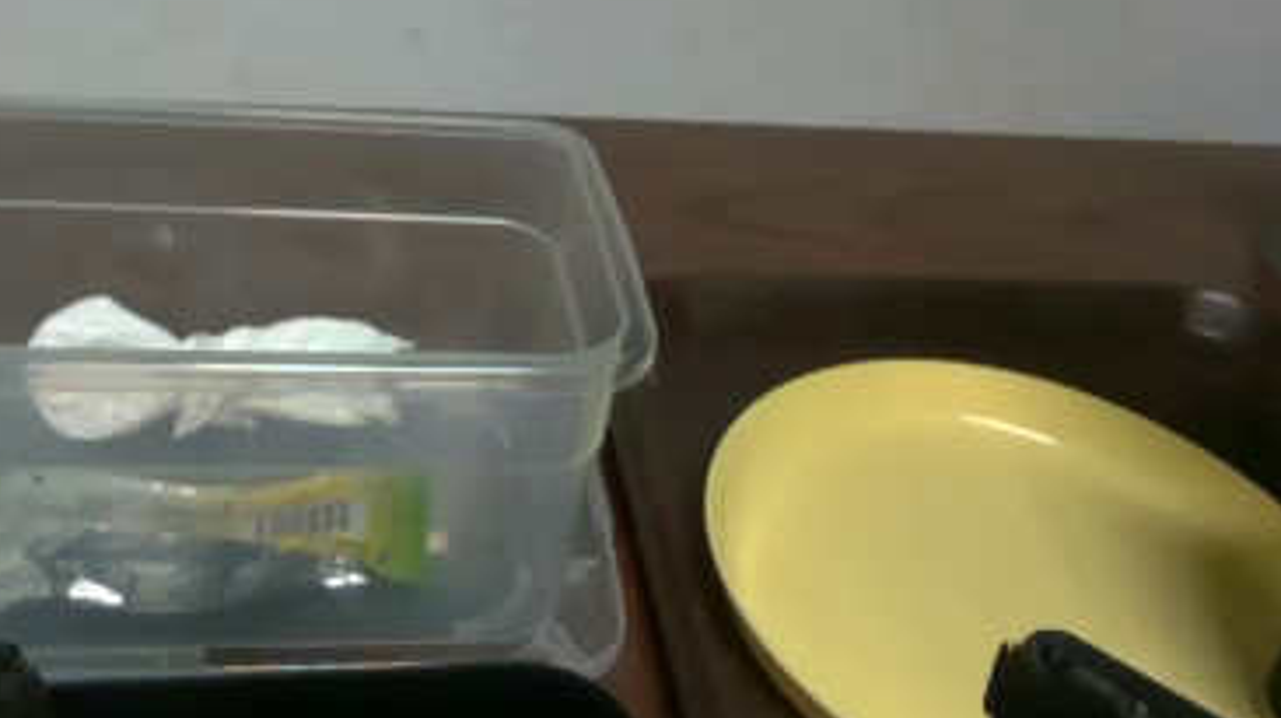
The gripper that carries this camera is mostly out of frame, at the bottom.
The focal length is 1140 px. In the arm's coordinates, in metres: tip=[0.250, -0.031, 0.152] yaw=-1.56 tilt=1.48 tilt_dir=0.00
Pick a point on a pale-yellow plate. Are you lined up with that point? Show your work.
Pale-yellow plate: at (950, 506)
Going straight down, the gripper lands: below the image
Gap right in the image ≈ 0.155 m
Gap up in the image ≈ 0.210 m
Image right, in the arm's axes = (cos(yaw), sin(yaw)) = (cos(-1.56), sin(-1.56)) = (0.011, -1.000)
Image up, in the arm's axes = (-sin(yaw), cos(yaw)) = (1.000, 0.011)
Move = gap right × image right + gap up × image up = 0.155 × (0.011, -1.000) + 0.210 × (1.000, 0.011) = (0.212, -0.153) m
New position = tip + move = (0.250, -0.031) + (0.212, -0.153) = (0.462, -0.184) m
Length of the move = √(0.212² + (-0.153)²) = 0.261 m
Lined up (within 0.02 m)? 0.261 ≥ 0.02, so no
